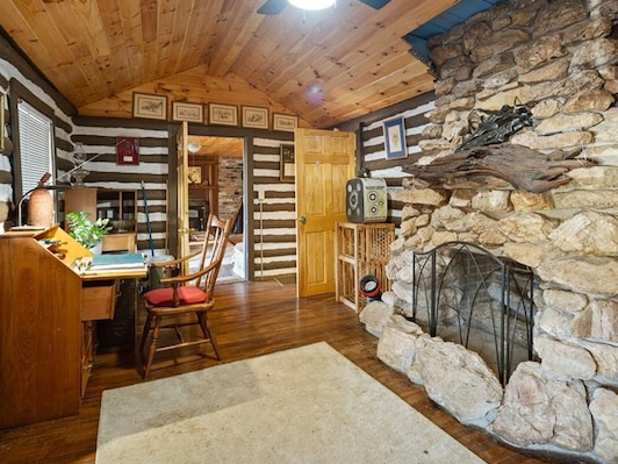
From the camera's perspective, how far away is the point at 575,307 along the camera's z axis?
197 centimetres

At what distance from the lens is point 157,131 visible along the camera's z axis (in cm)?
520

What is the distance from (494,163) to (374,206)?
1.96m

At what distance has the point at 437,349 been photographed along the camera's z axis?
2.57 meters

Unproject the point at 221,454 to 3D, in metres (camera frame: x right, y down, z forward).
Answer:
(-0.46, 1.16, 1.98)

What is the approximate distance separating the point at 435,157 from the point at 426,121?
1.08 metres

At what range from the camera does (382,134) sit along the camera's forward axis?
475cm

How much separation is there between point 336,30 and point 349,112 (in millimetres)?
1603

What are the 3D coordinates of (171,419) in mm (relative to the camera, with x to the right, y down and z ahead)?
(-828, 1128, 2300)

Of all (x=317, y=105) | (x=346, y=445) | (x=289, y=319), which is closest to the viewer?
(x=346, y=445)

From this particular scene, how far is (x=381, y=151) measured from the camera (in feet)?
15.8

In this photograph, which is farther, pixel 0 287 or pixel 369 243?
pixel 369 243

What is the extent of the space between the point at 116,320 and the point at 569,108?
12.2 feet

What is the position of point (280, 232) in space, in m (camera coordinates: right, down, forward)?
(-0.45, 0.00, 6.07)

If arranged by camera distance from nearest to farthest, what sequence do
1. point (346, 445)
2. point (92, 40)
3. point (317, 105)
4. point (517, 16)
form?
point (346, 445)
point (517, 16)
point (92, 40)
point (317, 105)

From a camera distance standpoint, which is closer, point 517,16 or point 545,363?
point 545,363

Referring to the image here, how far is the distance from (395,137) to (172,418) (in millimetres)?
3609

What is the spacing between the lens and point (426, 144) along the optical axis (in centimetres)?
324

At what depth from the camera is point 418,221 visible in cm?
321

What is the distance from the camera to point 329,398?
2.48 m

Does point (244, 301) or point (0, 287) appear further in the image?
point (244, 301)

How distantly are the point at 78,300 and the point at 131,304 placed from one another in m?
1.10

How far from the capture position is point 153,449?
2.03m
